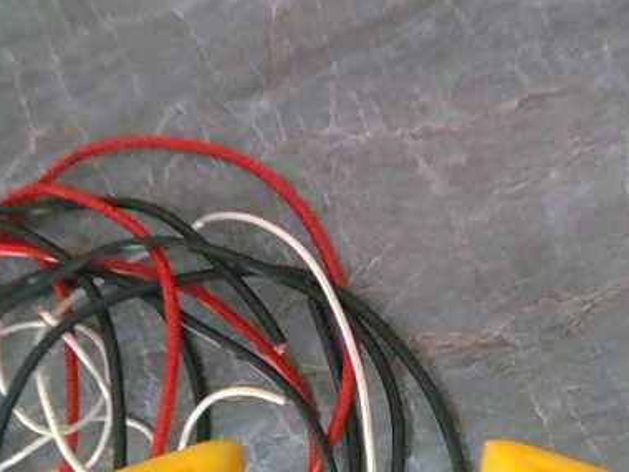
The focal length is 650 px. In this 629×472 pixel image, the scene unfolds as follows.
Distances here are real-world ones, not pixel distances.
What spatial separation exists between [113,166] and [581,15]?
13.5 cm

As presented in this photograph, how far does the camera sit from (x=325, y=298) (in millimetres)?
164

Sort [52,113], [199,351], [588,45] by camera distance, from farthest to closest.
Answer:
[52,113], [199,351], [588,45]

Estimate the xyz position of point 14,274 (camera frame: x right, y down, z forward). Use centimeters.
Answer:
(-9.1, 1.1, 20.3)

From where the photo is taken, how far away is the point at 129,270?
181 mm

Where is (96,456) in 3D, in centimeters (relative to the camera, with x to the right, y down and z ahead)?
(-6.0, 6.1, 18.5)

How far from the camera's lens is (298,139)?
176 mm

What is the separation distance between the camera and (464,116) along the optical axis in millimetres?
162

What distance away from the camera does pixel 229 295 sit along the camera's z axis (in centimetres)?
17.9

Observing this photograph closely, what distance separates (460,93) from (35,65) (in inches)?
5.16

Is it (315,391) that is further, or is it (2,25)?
(2,25)

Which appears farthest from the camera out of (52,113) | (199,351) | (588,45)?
(52,113)

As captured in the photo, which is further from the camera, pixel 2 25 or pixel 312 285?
pixel 2 25

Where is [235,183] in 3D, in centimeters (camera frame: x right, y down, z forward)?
(-2.1, -1.5, 18.1)

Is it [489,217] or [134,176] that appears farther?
[134,176]

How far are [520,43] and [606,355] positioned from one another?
0.260ft

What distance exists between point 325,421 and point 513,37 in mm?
110

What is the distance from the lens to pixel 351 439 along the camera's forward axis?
16.2cm

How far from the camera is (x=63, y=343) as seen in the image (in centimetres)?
19.5

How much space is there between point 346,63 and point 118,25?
7.3 centimetres

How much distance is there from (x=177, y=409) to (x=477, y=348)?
0.08 meters

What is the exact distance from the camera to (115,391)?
0.555 feet

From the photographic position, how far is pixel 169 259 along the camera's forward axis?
0.610 ft
